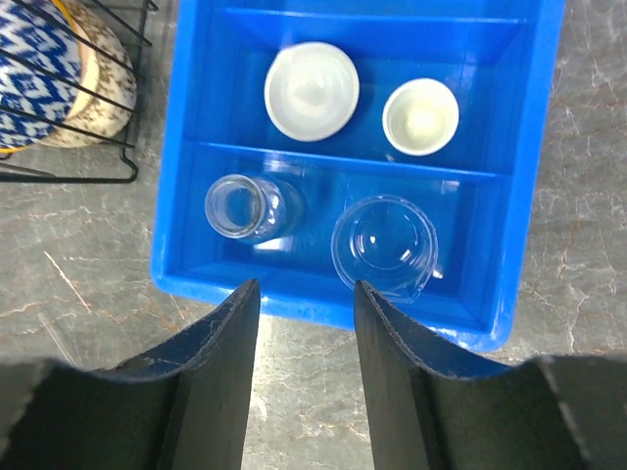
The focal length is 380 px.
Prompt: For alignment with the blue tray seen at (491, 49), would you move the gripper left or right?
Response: right

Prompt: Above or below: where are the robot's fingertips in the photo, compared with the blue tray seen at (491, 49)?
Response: below

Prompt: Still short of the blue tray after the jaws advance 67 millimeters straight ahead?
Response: yes

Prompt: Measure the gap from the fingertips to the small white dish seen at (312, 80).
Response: 173 millimeters

